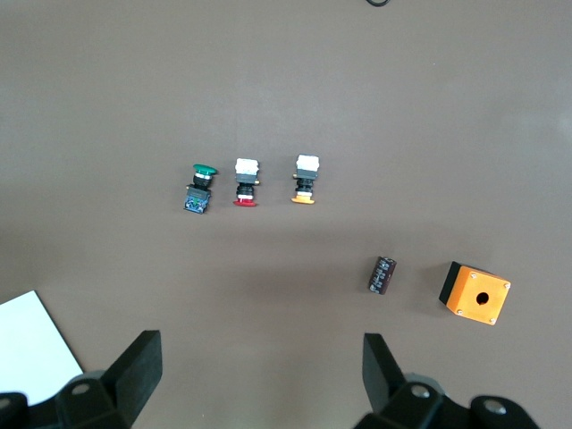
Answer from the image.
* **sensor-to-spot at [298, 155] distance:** 59.5 cm
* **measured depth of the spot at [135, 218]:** 61.1 cm
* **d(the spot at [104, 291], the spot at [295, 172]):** 41.2 cm
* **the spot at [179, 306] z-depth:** 63.4 cm
